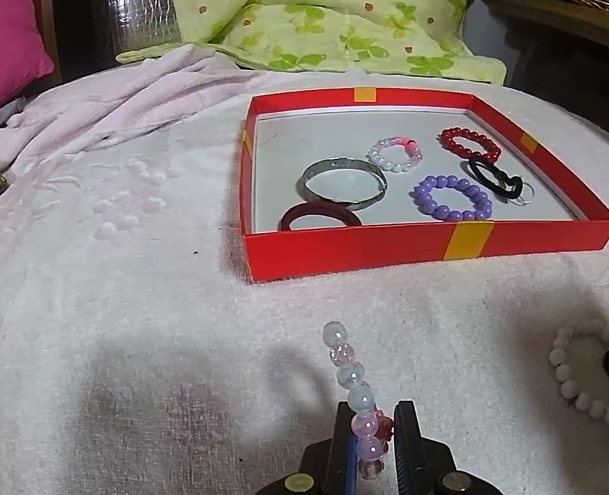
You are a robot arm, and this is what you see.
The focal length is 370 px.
Q1. So how far away from us is point (153, 485) in this picture?
A1. 0.121 m

Q2. So how far away from us is point (545, 347) in this picture?
A2. 0.157 m

Q3. So how far away from us is point (435, 305) in this picture?
A3. 0.184 m

Q4. So how far away from us is point (65, 223) in this picture?
A4. 0.278 m

